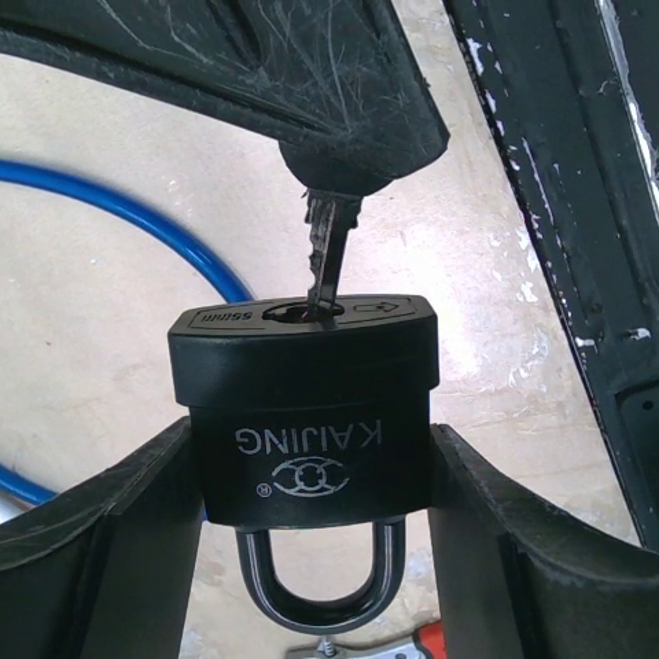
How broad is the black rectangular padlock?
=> 0.050m.
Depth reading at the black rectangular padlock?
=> 0.117m.
